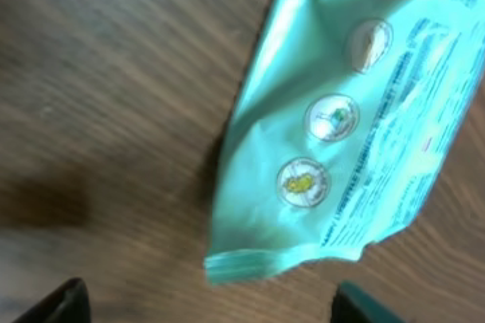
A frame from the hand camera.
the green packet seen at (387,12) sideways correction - Right: 4.1 cm.
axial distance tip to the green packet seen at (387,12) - 3.1 cm.
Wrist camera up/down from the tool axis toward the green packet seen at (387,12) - Up.
